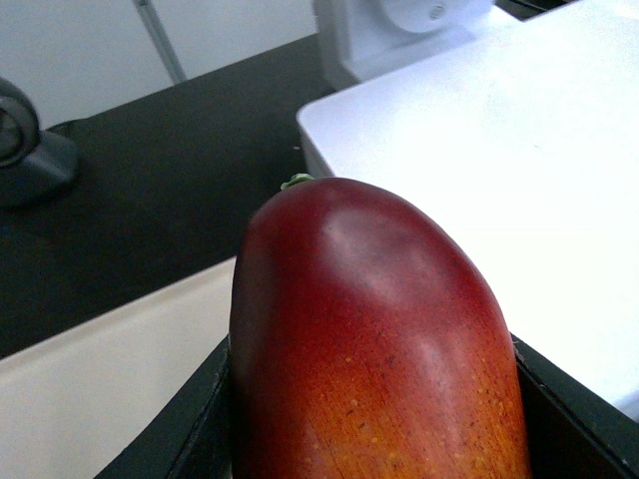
distance from the point at x=209, y=258 to the mango at x=373, y=338 is roughly thirty-one centimetres
Out of the point at x=444, y=460 and the point at x=86, y=404, closest to the camera is the point at x=444, y=460.
In this image, the depth of the mango at x=373, y=338 is roughly seven centimetres.
Between the point at x=474, y=463 and the point at x=167, y=311, the lens is nearest to the point at x=474, y=463.
Relative to the point at x=505, y=184, the point at x=209, y=258 is further back by twelve centimetres.
By my estimate, the point at x=373, y=227 is eight centimetres from the camera.
Measured point to point, the point at x=167, y=311 and the point at x=474, y=463 are thirty-one centimetres apart.
